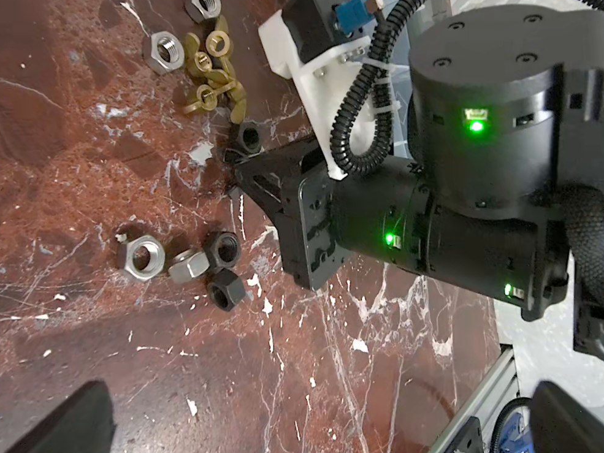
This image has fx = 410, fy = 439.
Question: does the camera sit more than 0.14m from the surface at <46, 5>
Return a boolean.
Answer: True

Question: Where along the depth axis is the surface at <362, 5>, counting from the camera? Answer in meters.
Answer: Approx. 0.195m.

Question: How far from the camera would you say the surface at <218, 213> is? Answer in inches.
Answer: Approx. 12.1in.

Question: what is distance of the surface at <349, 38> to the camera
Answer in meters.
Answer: Approx. 0.203m.

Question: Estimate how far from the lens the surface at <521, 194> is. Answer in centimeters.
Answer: Approx. 15.0cm.

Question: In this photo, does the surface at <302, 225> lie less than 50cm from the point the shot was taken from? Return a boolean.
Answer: True

